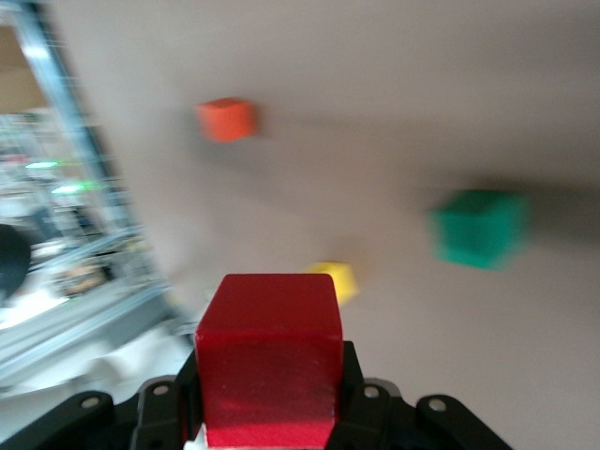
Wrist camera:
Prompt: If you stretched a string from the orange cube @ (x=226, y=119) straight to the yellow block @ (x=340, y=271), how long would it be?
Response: The vector from the orange cube @ (x=226, y=119) to the yellow block @ (x=340, y=271) has a length of 27.2 cm.

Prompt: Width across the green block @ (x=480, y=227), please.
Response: The breadth of the green block @ (x=480, y=227) is about 7.7 cm.

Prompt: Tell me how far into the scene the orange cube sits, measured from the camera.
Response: In camera coordinates, the orange cube has a depth of 51.9 cm.

